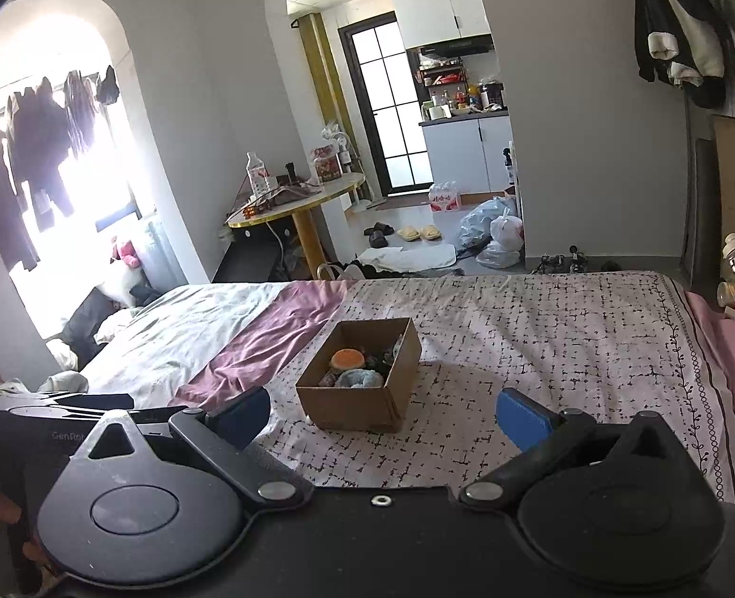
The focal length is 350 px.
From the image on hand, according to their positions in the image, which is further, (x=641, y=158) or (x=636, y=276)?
(x=641, y=158)

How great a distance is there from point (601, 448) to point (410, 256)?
2.102 metres

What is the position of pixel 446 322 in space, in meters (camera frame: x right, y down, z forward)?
(0.170, 0.050, 0.750)

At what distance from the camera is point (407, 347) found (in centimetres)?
58.5

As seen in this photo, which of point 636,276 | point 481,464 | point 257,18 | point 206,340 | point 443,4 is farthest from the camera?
point 443,4

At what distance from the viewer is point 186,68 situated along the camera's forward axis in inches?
58.89

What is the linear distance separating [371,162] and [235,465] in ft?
12.006

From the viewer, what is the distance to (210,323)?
1.075m

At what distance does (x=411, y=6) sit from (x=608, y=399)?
306.3 cm

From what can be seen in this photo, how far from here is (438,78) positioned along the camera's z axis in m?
2.649

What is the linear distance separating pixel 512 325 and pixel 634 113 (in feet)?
4.298

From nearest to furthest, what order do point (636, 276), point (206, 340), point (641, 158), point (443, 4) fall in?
point (636, 276) → point (206, 340) → point (641, 158) → point (443, 4)

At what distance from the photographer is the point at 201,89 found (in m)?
1.613

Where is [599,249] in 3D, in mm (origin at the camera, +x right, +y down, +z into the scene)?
(1163, -256, 1484)

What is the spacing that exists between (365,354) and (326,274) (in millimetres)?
799

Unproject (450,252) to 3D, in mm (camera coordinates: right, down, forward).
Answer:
(494, -278, 2058)

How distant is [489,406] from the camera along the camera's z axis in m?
0.508

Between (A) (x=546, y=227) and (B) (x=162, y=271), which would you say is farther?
(B) (x=162, y=271)

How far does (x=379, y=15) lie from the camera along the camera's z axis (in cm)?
256.2

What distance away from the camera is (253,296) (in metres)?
1.154

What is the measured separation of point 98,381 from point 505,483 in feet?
4.341

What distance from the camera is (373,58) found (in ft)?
9.375
